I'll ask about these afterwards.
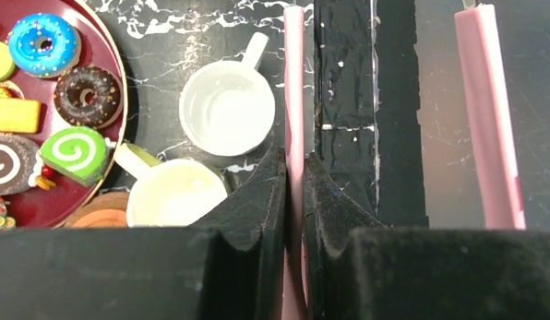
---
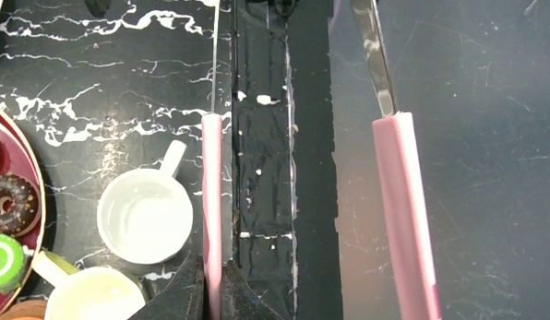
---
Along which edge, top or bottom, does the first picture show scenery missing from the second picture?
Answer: bottom
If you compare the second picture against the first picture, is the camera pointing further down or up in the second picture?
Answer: up
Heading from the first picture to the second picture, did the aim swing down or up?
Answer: up
